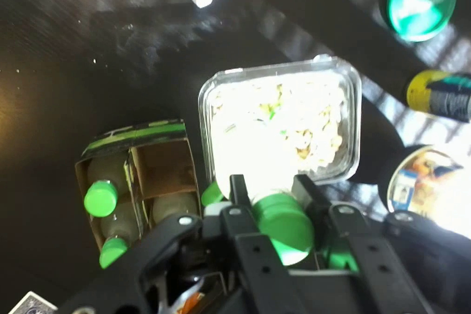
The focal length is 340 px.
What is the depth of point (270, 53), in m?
0.428
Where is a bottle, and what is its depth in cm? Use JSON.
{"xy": [176, 203], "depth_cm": 37.2}
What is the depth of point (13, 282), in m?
0.486
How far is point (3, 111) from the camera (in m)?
0.413
